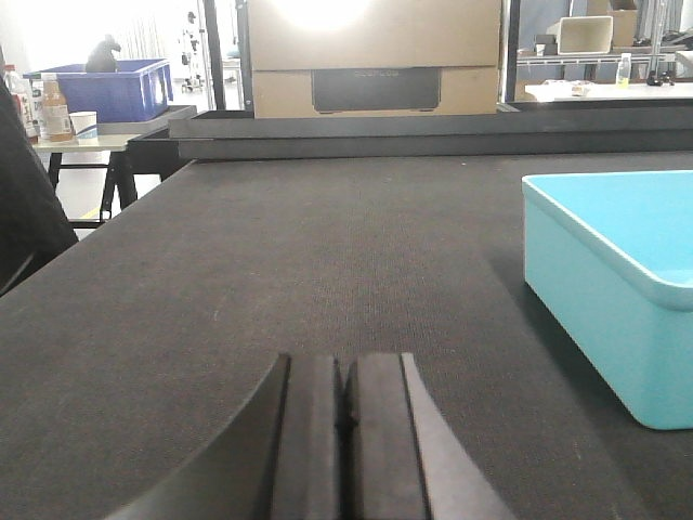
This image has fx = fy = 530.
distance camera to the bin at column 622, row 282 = 32.1 centimetres
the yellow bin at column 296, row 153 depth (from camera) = not in this picture
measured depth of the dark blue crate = 158.1 centimetres
